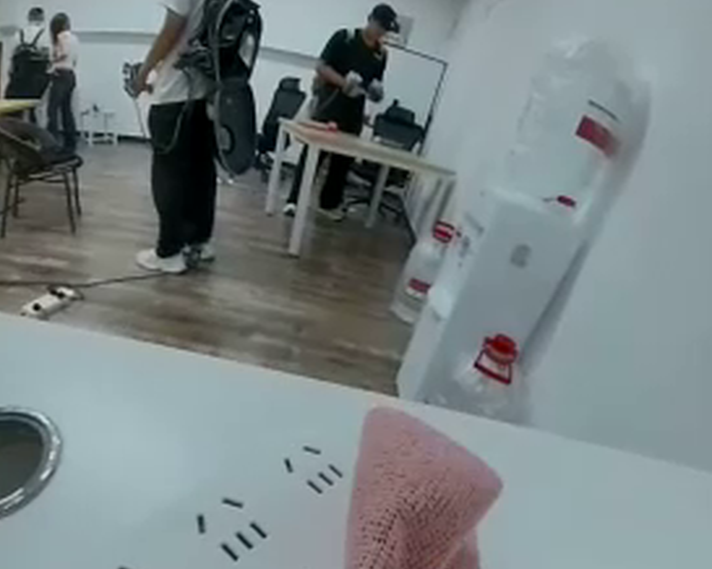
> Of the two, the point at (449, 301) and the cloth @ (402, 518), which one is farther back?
point at (449, 301)
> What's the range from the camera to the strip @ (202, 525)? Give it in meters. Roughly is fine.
0.1
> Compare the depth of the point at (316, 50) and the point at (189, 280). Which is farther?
point at (316, 50)
